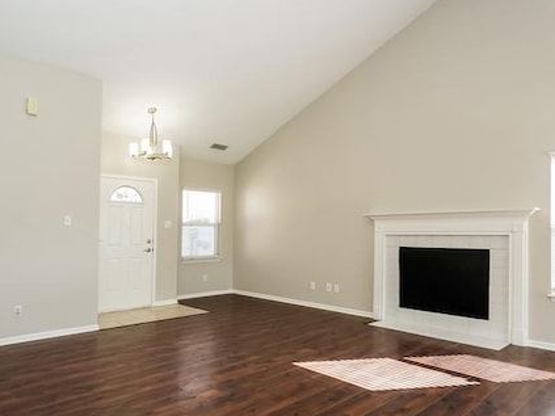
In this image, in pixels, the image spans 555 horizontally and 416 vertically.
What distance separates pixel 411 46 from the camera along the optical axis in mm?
5870

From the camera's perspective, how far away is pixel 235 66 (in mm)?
5494

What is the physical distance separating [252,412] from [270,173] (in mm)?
5314

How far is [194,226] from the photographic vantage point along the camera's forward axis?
7.61m

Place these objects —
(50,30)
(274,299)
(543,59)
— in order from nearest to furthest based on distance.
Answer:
1. (50,30)
2. (543,59)
3. (274,299)

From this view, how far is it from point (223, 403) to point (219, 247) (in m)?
5.29

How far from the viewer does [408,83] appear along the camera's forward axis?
5.87 meters

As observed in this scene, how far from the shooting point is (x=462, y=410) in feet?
9.52

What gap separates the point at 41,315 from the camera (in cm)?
423

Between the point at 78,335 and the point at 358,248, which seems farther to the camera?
the point at 358,248

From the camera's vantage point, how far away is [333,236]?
6521mm

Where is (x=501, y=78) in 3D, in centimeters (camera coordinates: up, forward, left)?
(147, 510, -254)

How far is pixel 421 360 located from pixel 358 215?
8.48ft

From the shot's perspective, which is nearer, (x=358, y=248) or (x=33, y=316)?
(x=33, y=316)

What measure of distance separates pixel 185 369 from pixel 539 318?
12.7 ft

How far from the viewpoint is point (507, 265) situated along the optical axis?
16.1 feet

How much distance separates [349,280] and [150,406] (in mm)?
4120

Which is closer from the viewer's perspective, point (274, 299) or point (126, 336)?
point (126, 336)

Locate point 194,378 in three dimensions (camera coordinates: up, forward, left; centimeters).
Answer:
(-143, 322, 70)

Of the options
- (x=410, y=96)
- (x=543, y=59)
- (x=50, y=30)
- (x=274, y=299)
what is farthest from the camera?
(x=274, y=299)

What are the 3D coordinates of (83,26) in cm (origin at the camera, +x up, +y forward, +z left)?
(188, 410, 203)

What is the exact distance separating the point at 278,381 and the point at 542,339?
10.4 ft

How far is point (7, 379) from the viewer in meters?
2.97
